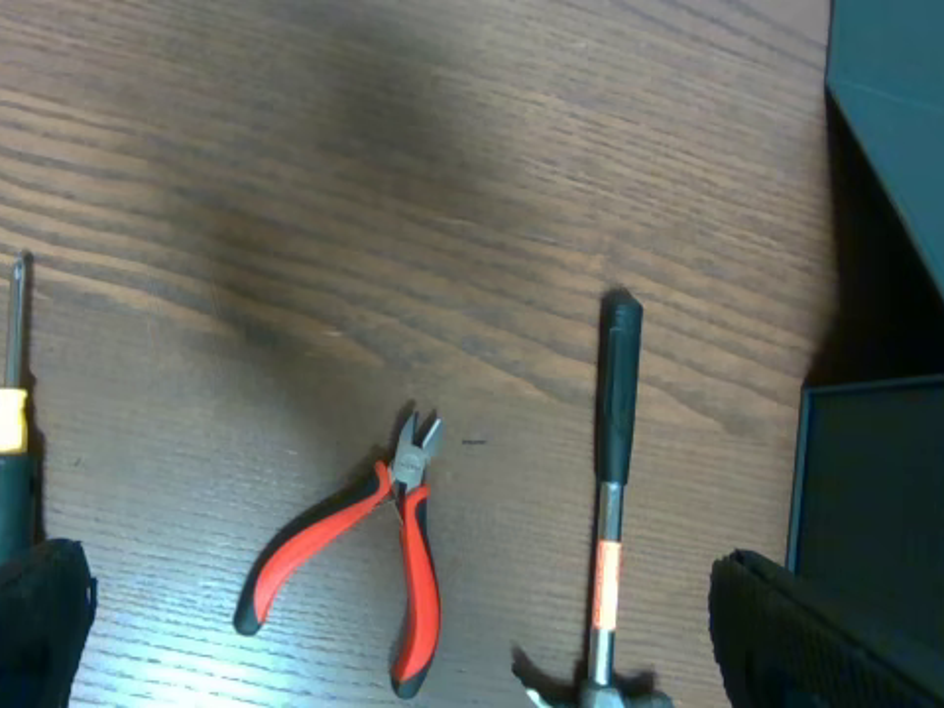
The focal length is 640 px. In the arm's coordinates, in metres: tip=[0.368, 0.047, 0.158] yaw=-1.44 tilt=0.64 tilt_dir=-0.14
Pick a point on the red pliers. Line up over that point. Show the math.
Red pliers: at (396, 480)
Where the gripper would land: (321, 500)
Error right in the image ≈ 0.029 m
Error up in the image ≈ 0.008 m
Image right, in the arm's axes = (cos(yaw), sin(yaw)) = (cos(-1.44), sin(-1.44)) = (0.130, -0.991)
Image up, in the arm's axes = (-sin(yaw), cos(yaw)) = (0.991, 0.130)
Move = error right × image right + error up × image up = 0.029 × (0.130, -0.991) + 0.008 × (0.991, 0.130) = (0.012, -0.028) m
Goal = tip + move = (0.368, 0.047) + (0.012, -0.028) = (0.380, 0.019) m
Length of the move = √(0.012² + (-0.028)²) = 0.030 m
Already lined up (within 0.02 m)? 0.030 ≥ 0.02, so no
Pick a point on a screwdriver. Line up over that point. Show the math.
Screwdriver: at (8, 465)
Where the gripper would land: (321, 500)
Error right in the image ≈ -0.112 m
Error up in the image ≈ 0.014 m
Image right, in the arm's axes = (cos(yaw), sin(yaw)) = (cos(-1.44), sin(-1.44)) = (0.130, -0.991)
Image up, in the arm's axes = (-sin(yaw), cos(yaw)) = (0.991, 0.130)
Move = error right × image right + error up × image up = -0.112 × (0.130, -0.991) + 0.014 × (0.991, 0.130) = (-0.001, 0.113) m
Goal = tip + move = (0.368, 0.047) + (-0.001, 0.113) = (0.367, 0.160) m
Length of the move = √((-0.001)² + 0.113²) = 0.113 m
Already lined up (within 0.02 m)? 0.113 ≥ 0.02, so no
